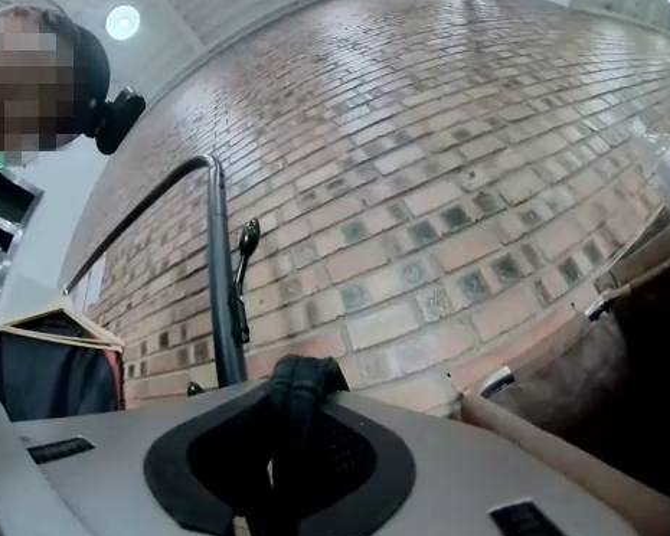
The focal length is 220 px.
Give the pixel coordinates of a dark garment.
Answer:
(45, 365)

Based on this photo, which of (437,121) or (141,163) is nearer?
(437,121)

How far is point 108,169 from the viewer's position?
1740 millimetres

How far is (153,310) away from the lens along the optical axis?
52.7cm

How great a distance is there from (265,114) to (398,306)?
0.88 meters

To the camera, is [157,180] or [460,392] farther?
[157,180]

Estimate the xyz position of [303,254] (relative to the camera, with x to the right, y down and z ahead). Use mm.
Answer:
(-66, -29, 457)

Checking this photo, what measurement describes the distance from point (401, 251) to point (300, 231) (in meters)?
0.22

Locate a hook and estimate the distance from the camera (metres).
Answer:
(247,242), 0.199 metres

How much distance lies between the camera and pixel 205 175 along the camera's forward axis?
0.71 meters

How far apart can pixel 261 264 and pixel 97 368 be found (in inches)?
25.61

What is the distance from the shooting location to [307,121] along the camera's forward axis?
64.2cm

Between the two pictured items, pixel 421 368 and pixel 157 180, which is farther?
pixel 157 180

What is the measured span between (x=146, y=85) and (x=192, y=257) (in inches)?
184.18

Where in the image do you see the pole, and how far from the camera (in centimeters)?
(221, 286), 18.5 centimeters

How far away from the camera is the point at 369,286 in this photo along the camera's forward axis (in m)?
0.40

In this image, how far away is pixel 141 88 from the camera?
227.5cm

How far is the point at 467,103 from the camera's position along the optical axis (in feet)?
1.65

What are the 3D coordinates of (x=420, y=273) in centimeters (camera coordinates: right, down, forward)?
(14.9, 0.9, 38.3)

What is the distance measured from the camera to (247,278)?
0.47 metres
